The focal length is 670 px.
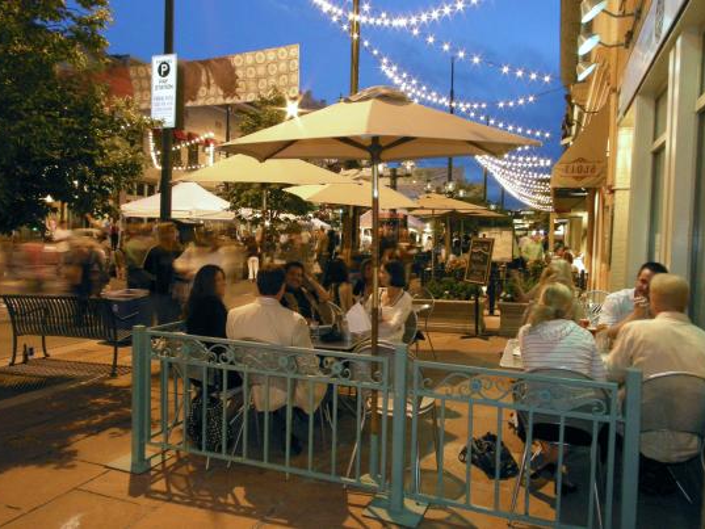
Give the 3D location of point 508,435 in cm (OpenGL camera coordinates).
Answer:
(129, -141, -554)

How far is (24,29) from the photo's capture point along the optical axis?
595 cm

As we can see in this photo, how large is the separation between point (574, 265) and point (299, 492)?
1339 cm

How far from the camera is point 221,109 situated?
132ft

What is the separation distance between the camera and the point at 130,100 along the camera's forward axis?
695cm

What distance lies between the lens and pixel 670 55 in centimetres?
653

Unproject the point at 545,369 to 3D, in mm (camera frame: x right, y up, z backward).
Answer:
(1127, -614, -3918)

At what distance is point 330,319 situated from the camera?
25.4 feet

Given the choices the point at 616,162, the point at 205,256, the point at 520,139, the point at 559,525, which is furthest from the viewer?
the point at 616,162

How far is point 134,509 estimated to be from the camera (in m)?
3.99

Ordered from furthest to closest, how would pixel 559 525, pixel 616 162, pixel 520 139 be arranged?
pixel 616 162 > pixel 520 139 > pixel 559 525

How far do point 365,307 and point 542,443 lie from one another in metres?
2.30

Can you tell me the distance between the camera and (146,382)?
4.62 metres

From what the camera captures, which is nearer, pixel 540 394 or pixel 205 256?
pixel 540 394

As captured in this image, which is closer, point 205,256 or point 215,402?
point 215,402

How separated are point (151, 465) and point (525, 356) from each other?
2.64 m

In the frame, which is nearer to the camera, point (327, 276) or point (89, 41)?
point (89, 41)

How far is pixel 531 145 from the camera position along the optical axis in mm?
4260

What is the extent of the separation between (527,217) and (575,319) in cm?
5706

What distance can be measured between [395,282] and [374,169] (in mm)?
1818

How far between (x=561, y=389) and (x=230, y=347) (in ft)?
6.58

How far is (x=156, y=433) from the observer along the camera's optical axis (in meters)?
4.72

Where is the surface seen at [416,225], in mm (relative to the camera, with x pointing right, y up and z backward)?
(2816, 1724, -29398)
